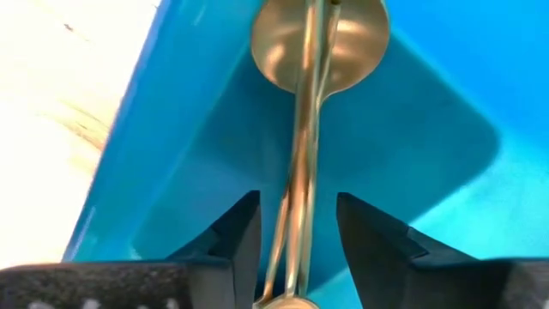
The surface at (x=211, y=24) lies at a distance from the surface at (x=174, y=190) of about 3.1 inches.
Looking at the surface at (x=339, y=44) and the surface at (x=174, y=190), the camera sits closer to the surface at (x=339, y=44).
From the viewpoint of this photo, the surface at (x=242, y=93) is 4.0 inches away.
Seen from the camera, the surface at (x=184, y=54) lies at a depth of 3.7 inches.
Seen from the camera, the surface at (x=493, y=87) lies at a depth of 3.8 inches.
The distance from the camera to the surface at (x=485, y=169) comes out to 4.6 inches.
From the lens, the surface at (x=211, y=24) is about 3.5 inches away.
